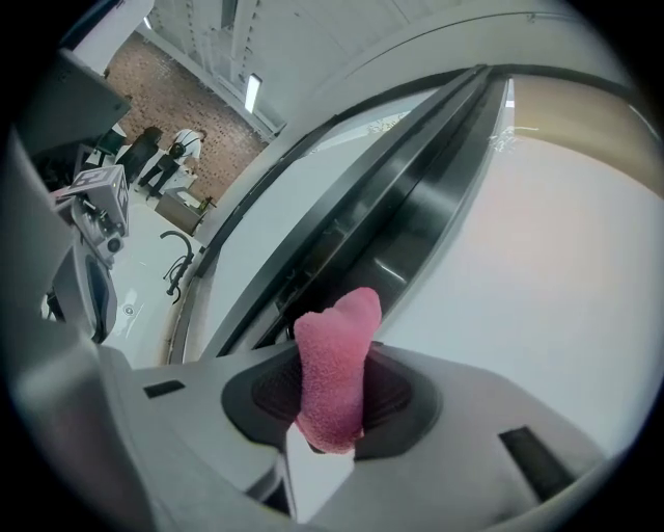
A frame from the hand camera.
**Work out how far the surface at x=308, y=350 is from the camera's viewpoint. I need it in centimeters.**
The depth is 7.9 cm.

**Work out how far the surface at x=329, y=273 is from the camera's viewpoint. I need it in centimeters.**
The depth is 18.9 cm.

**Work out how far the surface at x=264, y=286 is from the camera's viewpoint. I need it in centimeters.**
The depth is 21.1 cm.

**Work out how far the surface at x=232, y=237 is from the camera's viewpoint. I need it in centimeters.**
The depth is 127.6 cm.

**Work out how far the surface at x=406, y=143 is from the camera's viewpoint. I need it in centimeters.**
The depth is 21.3 cm.

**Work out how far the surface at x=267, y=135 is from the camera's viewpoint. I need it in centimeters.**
The depth is 263.7 cm.

